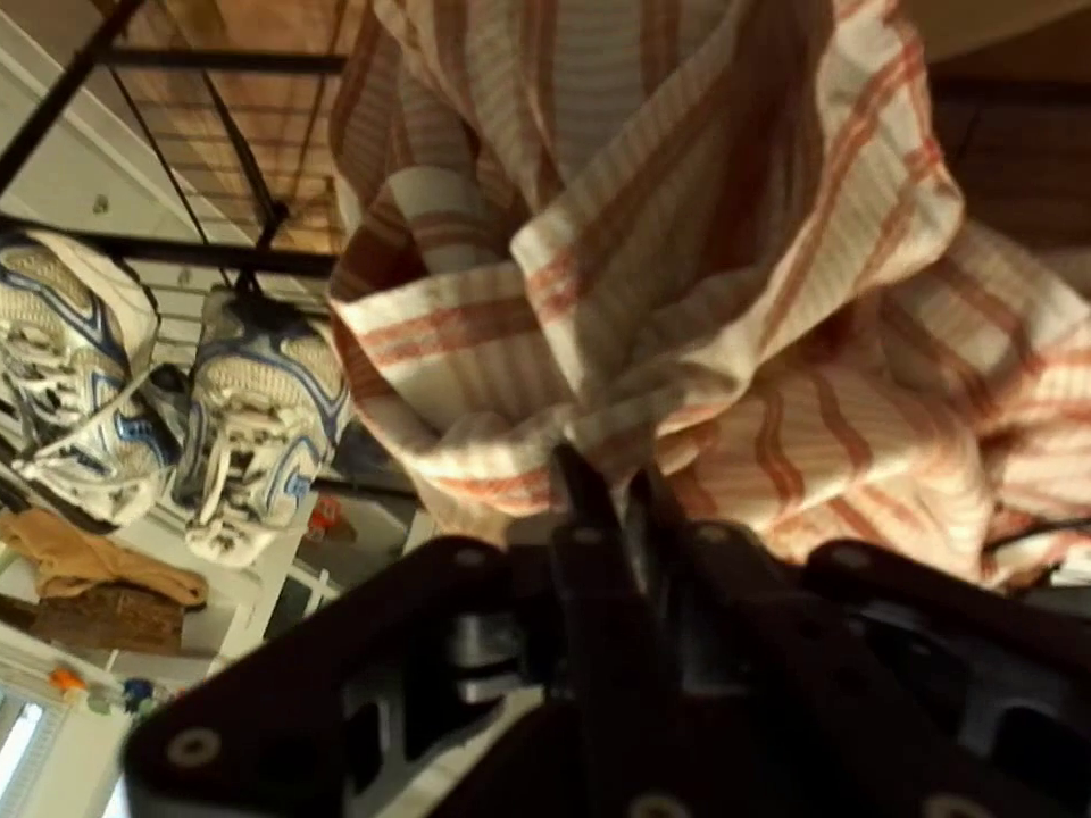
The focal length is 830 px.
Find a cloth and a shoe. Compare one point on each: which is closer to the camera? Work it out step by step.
Cloth: at (78, 558), depth ≈ 181.8 cm
Shoe: at (63, 305), depth ≈ 46.6 cm
Compare the depths: 46.6 < 181.8
Answer: shoe
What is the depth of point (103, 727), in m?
2.12
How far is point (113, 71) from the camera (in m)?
0.60
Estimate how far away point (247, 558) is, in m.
0.61
